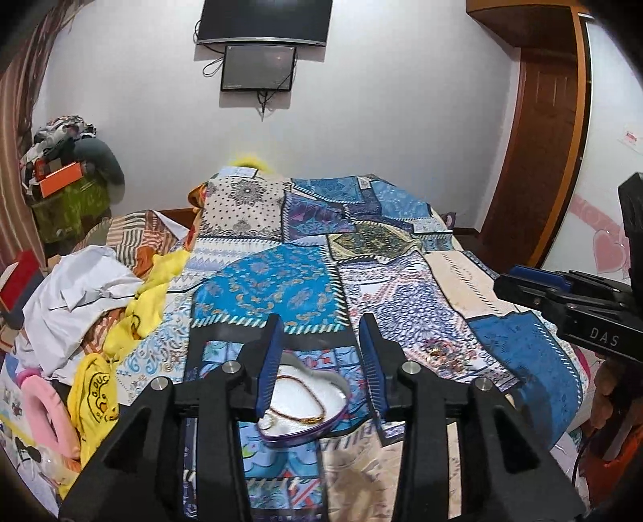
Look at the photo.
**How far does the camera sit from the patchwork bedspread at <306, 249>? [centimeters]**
52.7 centimeters

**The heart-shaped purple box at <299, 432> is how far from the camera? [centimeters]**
17.6 centimeters

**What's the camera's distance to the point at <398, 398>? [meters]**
0.068 meters

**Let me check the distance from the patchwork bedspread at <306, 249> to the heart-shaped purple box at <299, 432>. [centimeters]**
39.0 centimeters

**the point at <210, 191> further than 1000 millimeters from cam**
no

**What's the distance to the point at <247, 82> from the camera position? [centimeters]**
104.2 centimeters

